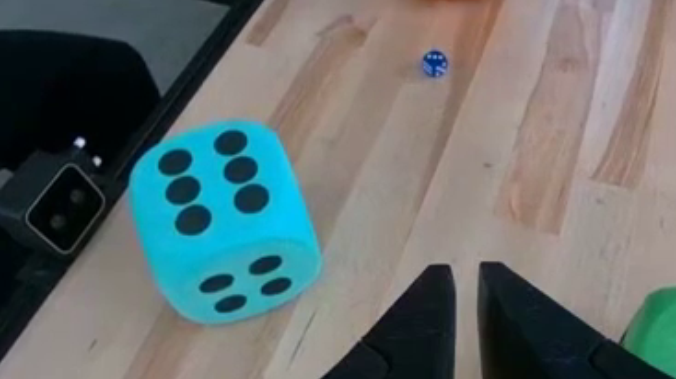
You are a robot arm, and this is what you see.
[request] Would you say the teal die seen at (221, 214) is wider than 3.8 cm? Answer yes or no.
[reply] yes
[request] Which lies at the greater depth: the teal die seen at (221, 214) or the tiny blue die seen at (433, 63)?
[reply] the tiny blue die
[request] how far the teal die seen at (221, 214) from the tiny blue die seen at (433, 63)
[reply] 21.2 cm
